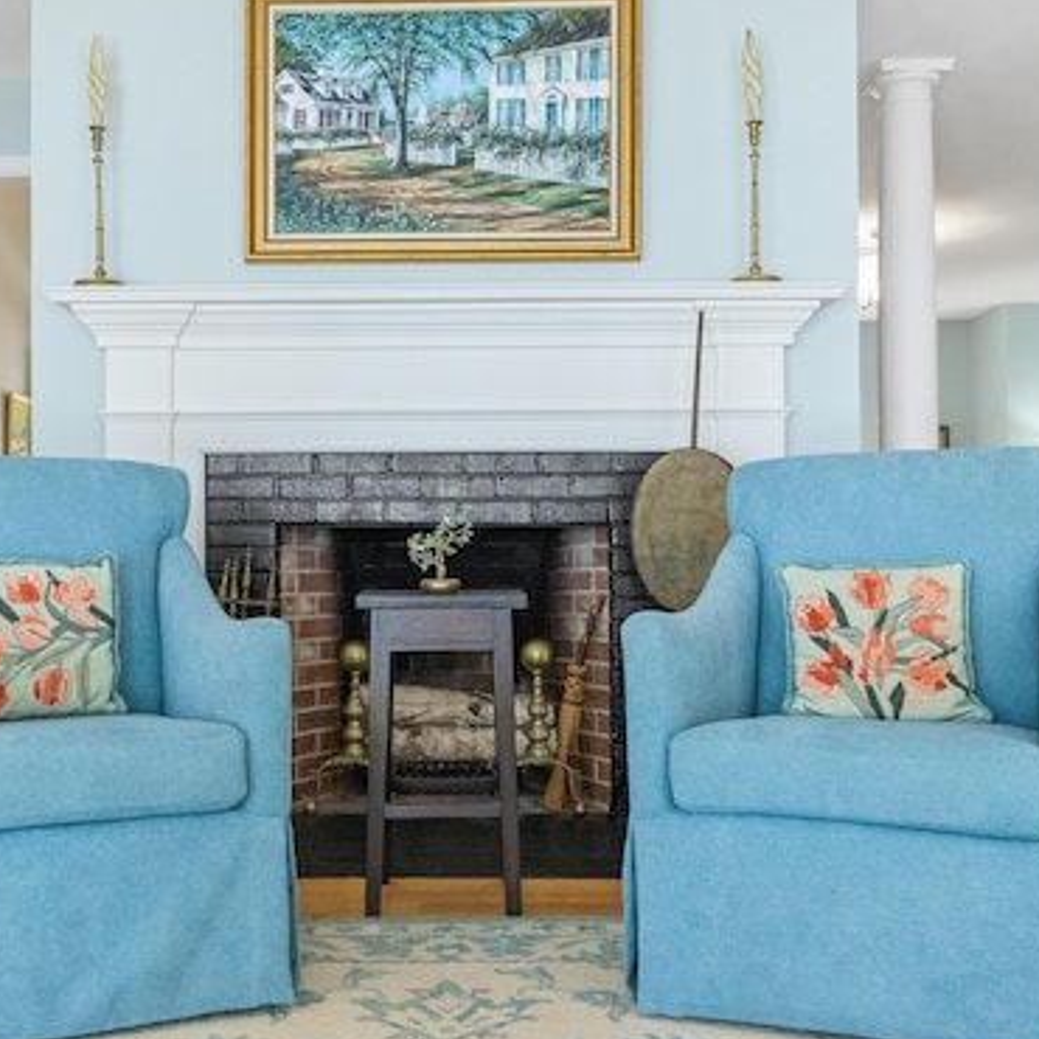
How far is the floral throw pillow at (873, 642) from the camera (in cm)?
241.6
